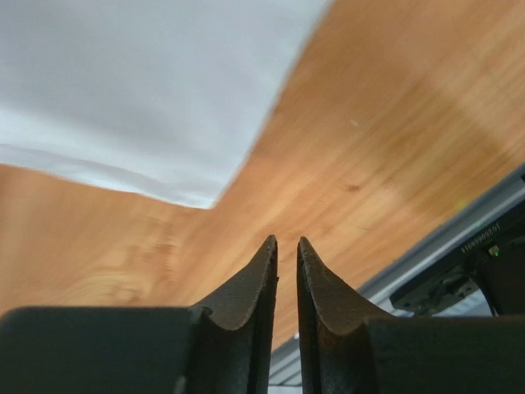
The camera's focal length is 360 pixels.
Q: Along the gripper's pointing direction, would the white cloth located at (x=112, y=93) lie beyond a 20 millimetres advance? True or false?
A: true
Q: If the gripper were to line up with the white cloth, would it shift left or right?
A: left
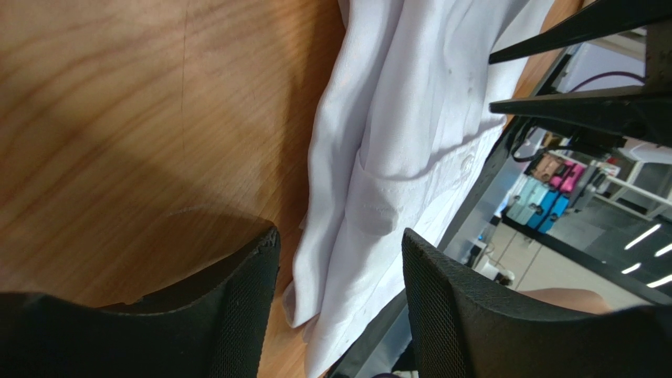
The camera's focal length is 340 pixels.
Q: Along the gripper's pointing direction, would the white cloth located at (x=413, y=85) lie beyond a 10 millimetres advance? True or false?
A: true
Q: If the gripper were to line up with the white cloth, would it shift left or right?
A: right
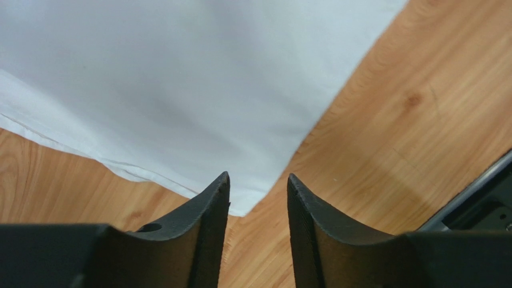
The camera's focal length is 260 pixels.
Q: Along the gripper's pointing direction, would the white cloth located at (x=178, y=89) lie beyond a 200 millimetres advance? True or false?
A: false
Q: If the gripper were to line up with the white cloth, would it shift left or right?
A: left
